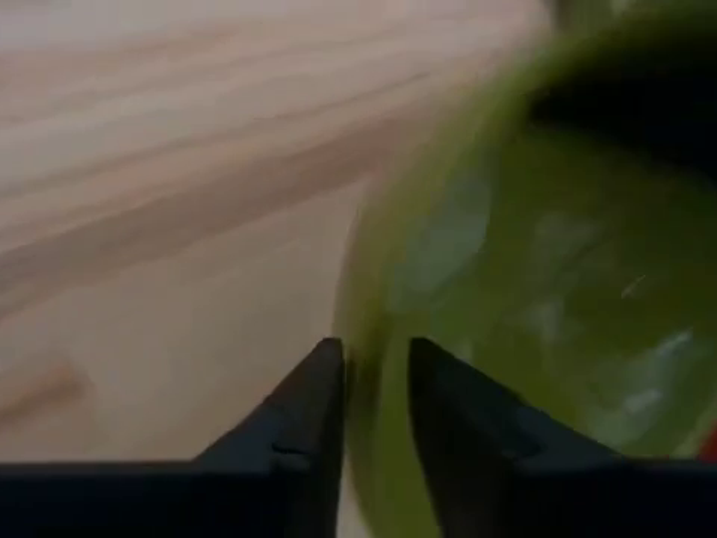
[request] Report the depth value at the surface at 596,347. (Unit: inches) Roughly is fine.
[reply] 7 in.
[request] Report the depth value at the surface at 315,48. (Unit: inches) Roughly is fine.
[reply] 13 in.
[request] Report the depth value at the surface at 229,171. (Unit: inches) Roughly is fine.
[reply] 10 in.
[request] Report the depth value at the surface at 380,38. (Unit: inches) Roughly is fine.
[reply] 14 in.
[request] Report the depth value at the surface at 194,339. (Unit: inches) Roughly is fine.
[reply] 9 in.
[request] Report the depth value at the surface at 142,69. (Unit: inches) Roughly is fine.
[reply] 10 in.
